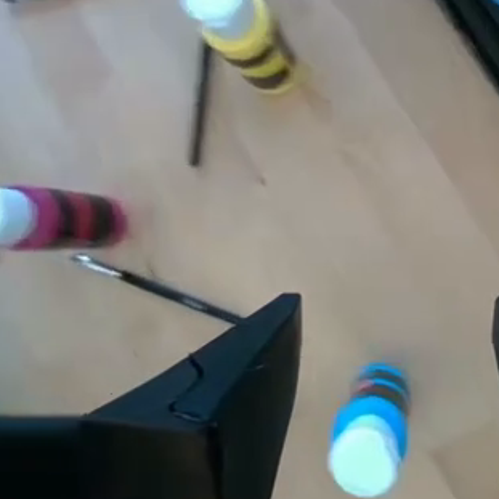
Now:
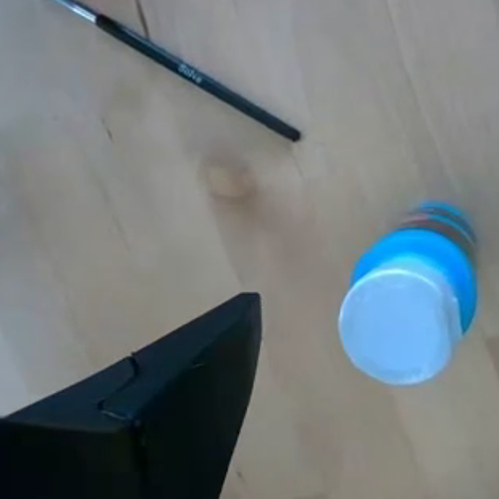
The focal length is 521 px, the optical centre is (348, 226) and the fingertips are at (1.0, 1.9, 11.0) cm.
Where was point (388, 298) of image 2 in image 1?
[356, 447]
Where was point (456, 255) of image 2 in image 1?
[393, 411]
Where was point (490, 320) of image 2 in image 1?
[429, 438]
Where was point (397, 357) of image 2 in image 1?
[365, 480]
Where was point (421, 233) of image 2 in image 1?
[370, 399]
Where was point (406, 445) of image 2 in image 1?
out of view
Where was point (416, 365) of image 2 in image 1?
[377, 483]
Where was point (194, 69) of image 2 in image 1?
[196, 300]
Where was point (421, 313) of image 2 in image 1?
[375, 454]
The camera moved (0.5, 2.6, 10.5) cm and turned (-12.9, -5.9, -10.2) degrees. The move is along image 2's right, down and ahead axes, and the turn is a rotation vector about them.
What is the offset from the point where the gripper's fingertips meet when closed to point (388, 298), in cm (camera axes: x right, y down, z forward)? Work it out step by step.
Match in image 1: (356, 447)
Lens distortion: small, but the parallax is too slight for a reliable depth
Depth ≈ 11.7 cm
Right of the camera = (x - centre x) · depth / focal length = (388 - 348) · 11.7 / 521 = 0.9 cm
Down from the camera = (y - centre y) · depth / focal length = (298 - 226) · 11.7 / 521 = 1.6 cm
From the fingertips = (right, down, depth) - fingertips = (0.9, 1.6, 11.7) - (1.0, 1.9, 11.0) = (-0.1, -0.3, 0.7) cm
If I closed now, would that point be between the fingertips? maybe
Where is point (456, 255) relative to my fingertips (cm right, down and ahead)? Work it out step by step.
Match in image 1: (393, 411)
Lens distortion: small
Without the rotation = (393, 411) rotated by (12.9, 5.9, 10.2) degrees = (422, 298)
Parallax in y = 298 - 255 = 43 px
Pixels from centre = 298 - 226 = 72 px
Depth = (focal length · move down - pixels from centre · move ahead) / parallax = (521 · 2.6 - 72 · 10.5) / 43 = (1354.6 - 756) / 43 = 598.6 / 43 = 13.9 cm
Right of the camera = (x - centre x) · depth / focal length = (456 - 348) · 13.9 / 521 = 2.9 cm
Down from the camera = (y - centre y) · depth / focal length = (255 - 226) · 13.9 / 521 = 0.8 cm
From the fingertips = (right, down, depth) - fingertips = (2.9, 0.8, 13.9) - (1.0, 1.9, 11.0) = (1.9, -1.1, 2.9) cm
If I closed now, would that point be between the fingertips? no
